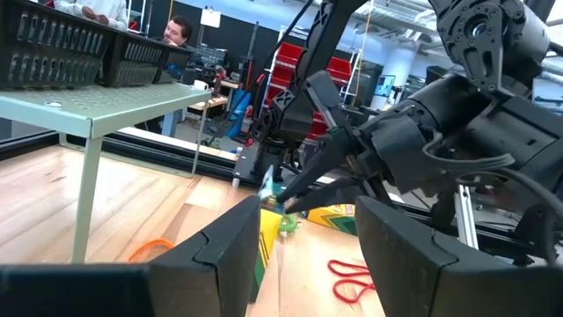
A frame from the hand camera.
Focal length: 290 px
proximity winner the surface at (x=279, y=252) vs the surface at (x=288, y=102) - the surface at (x=279, y=252)
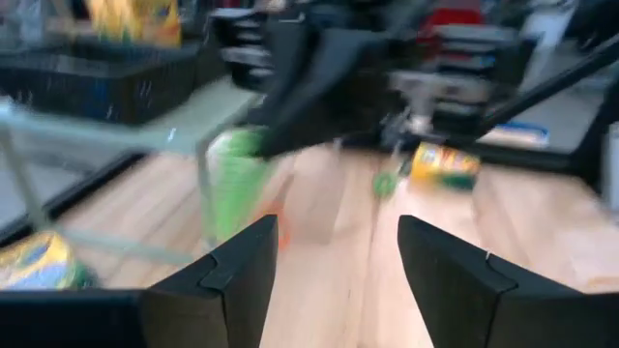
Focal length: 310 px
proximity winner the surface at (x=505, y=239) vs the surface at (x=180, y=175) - the surface at (x=505, y=239)
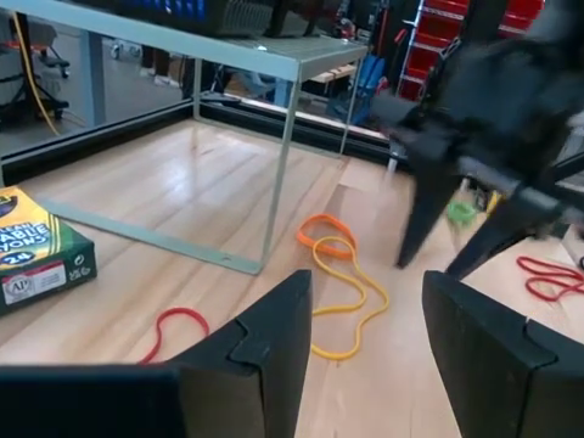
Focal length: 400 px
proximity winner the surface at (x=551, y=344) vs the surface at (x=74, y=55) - the surface at (x=551, y=344)
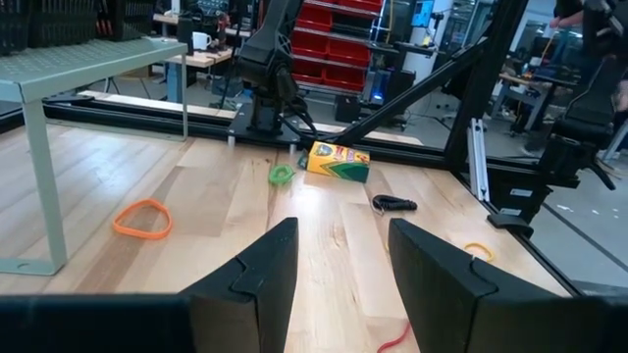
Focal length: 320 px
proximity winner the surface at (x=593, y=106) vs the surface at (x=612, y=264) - the surface at (x=593, y=106)
